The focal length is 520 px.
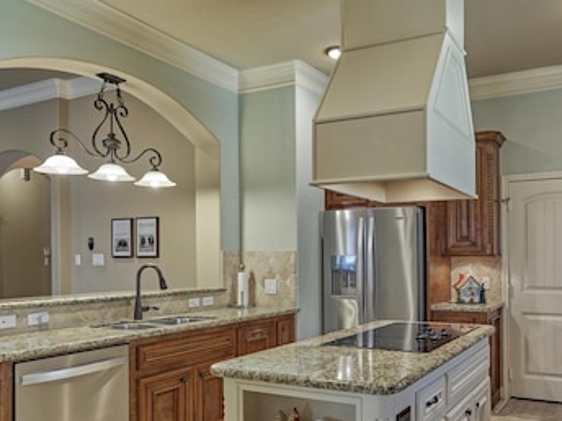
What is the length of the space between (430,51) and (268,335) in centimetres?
258

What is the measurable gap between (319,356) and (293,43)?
9.29 ft

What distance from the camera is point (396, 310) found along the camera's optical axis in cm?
416

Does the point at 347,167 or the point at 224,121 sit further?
the point at 224,121

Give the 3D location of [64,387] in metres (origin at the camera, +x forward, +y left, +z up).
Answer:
(2.78, 1.07, -0.91)

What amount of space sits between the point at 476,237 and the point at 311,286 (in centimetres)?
155

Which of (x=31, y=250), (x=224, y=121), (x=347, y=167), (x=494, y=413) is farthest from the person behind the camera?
(x=31, y=250)

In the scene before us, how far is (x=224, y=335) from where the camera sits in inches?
147

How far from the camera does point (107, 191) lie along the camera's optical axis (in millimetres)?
5814

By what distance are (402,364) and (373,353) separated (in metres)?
0.27

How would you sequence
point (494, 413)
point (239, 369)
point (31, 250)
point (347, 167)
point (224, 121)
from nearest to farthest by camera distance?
1. point (239, 369)
2. point (347, 167)
3. point (494, 413)
4. point (224, 121)
5. point (31, 250)

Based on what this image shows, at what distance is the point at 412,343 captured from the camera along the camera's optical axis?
92.2 inches

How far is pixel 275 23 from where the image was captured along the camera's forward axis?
389cm

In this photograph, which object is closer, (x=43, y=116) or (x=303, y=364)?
(x=303, y=364)

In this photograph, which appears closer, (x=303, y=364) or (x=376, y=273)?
(x=303, y=364)

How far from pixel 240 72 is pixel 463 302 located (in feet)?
9.47

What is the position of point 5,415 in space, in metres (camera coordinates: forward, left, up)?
(2.55, 1.23, -0.95)

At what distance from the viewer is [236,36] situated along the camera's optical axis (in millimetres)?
4155

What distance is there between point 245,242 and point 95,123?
2103mm

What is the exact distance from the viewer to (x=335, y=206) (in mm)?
4923

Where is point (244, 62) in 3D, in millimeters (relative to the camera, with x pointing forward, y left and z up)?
(4686, 275, 1250)

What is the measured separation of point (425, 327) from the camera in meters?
2.85

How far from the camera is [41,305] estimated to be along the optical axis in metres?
3.38
